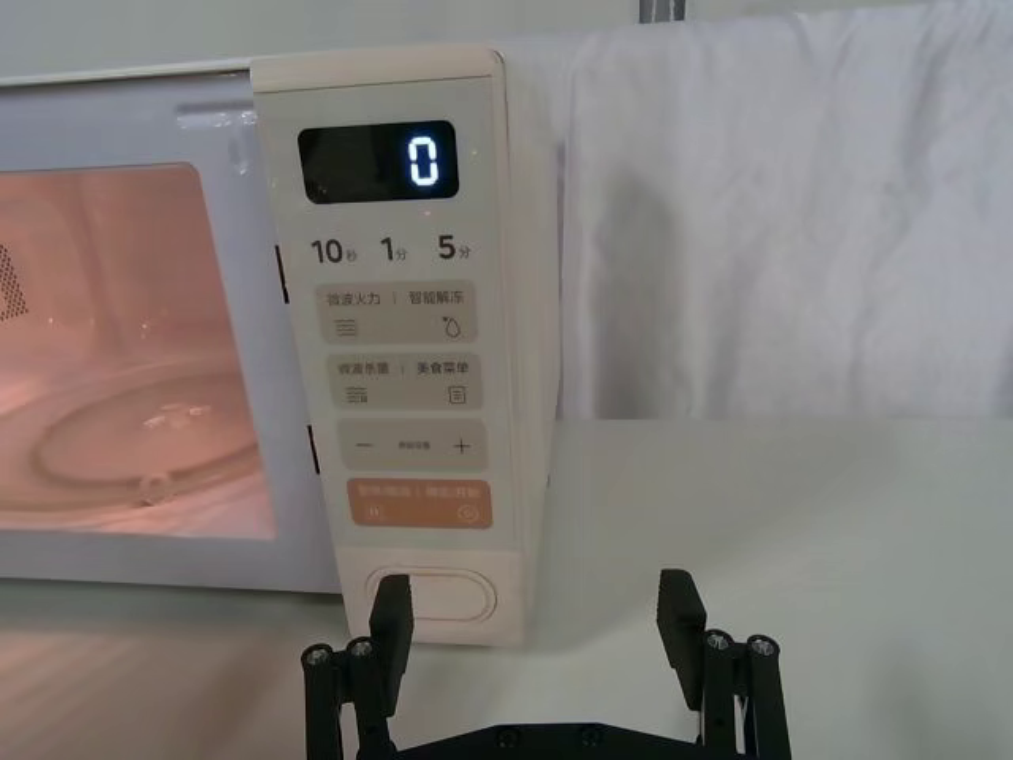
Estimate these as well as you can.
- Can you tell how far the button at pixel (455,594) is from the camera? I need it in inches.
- It's roughly 10.6 inches from the lens.
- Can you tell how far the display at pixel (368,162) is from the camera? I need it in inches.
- It's roughly 8.0 inches from the lens.
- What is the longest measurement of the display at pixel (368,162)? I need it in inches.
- Roughly 2.0 inches.
